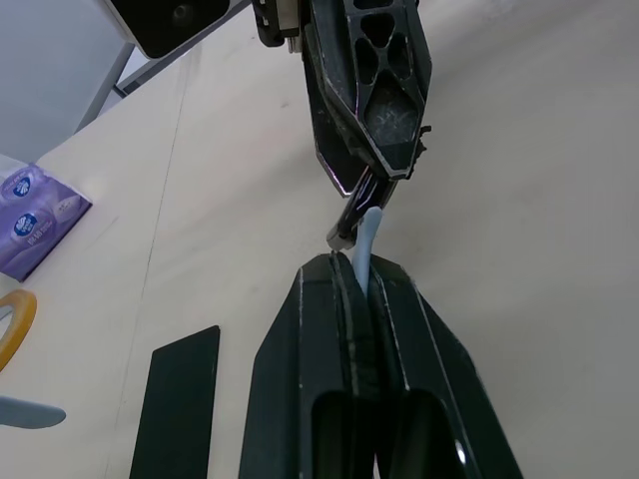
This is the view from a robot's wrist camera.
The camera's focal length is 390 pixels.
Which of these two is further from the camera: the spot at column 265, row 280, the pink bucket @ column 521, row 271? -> can't see any pink bucket
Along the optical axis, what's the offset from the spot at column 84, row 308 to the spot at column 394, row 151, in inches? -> -9.7
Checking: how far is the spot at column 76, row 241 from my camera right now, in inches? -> 16.9
